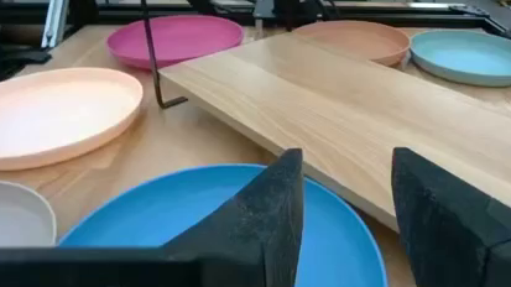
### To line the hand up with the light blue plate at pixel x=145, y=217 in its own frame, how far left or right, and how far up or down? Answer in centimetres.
Left by 13.2 centimetres / down by 12.8 centimetres

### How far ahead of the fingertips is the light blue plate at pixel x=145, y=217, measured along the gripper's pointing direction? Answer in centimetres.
Approximately 14.0 centimetres

